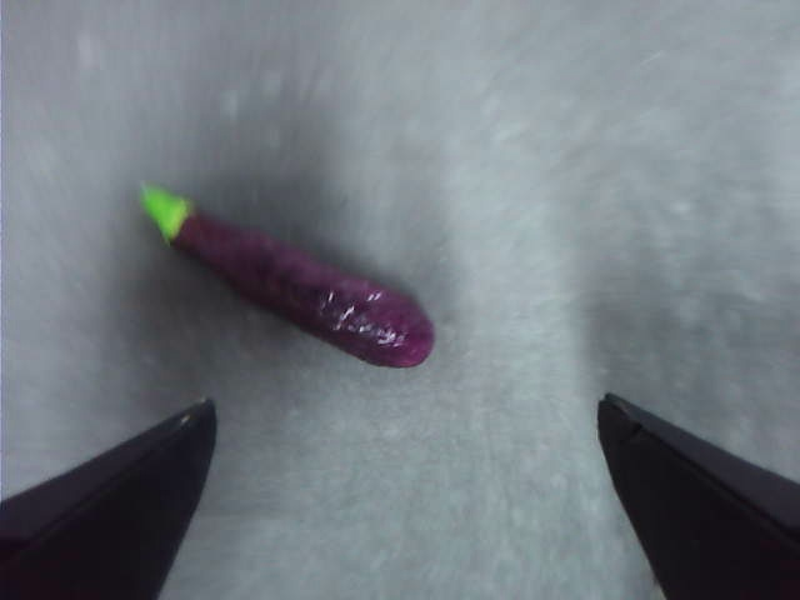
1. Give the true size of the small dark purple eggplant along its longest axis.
about 166mm
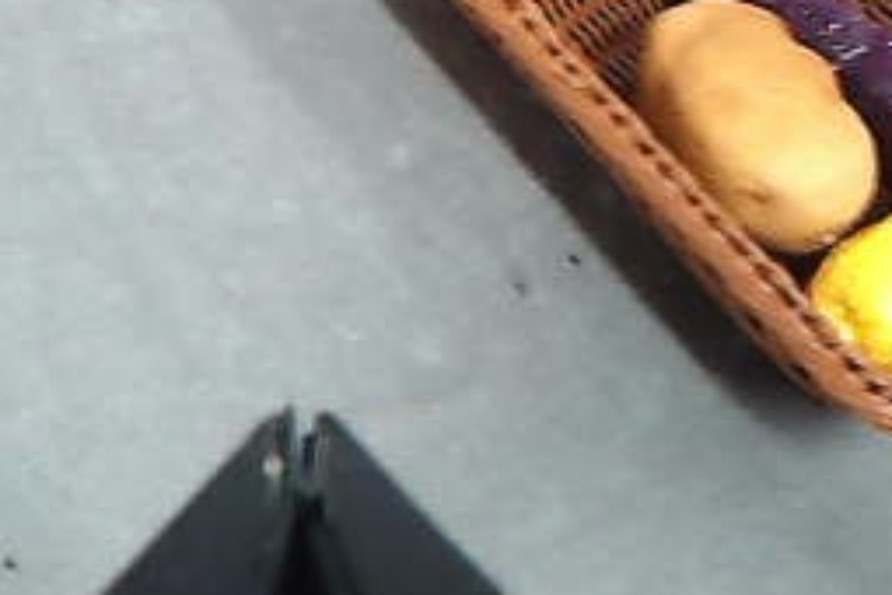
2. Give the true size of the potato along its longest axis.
about 98mm
